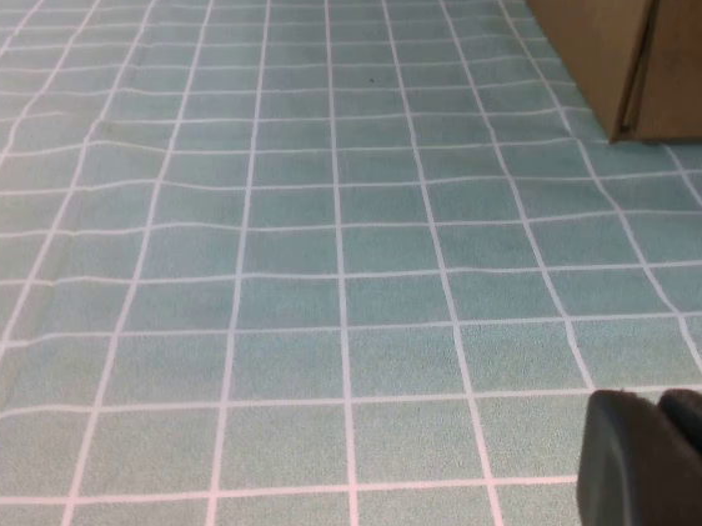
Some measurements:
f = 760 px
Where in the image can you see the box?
(612, 41)
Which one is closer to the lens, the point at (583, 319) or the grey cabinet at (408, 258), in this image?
I'd need a view that shows the grey cabinet, and this one doesn't.
